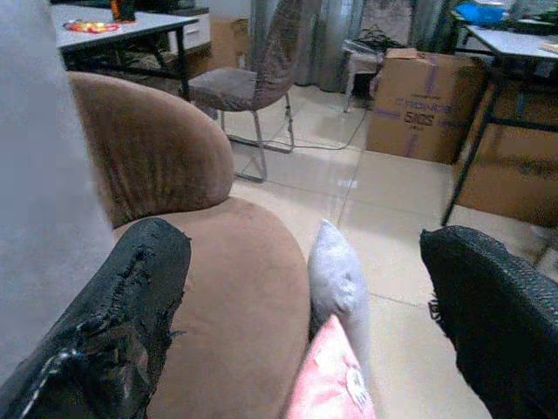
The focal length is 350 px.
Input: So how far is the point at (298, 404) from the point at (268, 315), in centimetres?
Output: 14.8 centimetres
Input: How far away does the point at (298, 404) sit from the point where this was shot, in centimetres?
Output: 53.0 centimetres
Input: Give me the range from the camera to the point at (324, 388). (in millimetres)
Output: 557 millimetres
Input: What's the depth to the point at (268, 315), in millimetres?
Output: 623 millimetres
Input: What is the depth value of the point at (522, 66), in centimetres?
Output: 121.7 centimetres
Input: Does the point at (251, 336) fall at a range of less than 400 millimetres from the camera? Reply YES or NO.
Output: NO
